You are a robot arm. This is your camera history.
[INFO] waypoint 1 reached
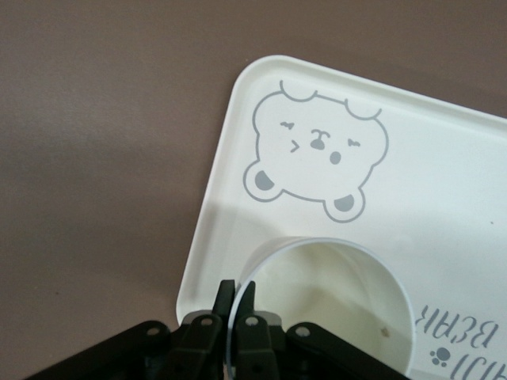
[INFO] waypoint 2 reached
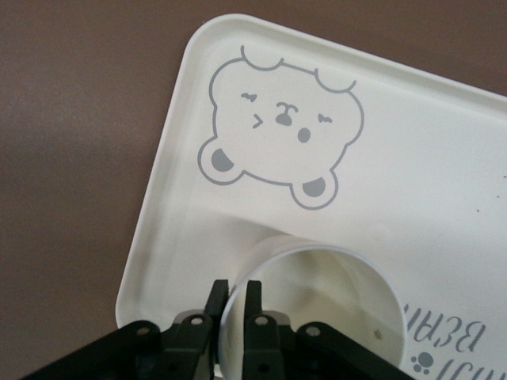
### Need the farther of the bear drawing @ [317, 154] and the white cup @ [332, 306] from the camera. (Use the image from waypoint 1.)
bear drawing

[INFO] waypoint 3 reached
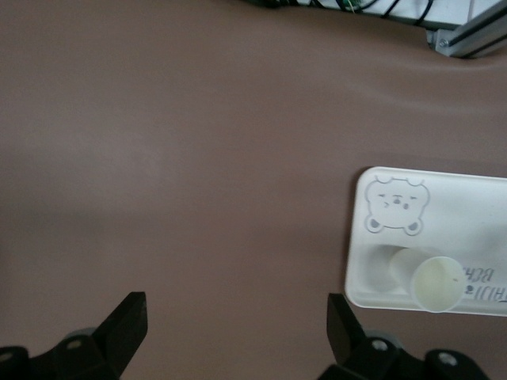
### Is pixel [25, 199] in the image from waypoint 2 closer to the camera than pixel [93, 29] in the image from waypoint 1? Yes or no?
Yes.

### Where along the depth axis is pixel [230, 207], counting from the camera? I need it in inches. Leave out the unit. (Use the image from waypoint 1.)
9.1

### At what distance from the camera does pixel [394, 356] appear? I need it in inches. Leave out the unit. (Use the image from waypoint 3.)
3.9

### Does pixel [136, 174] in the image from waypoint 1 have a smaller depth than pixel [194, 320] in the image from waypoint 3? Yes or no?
Yes.

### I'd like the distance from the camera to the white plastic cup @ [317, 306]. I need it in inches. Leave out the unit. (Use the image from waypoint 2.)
7.9

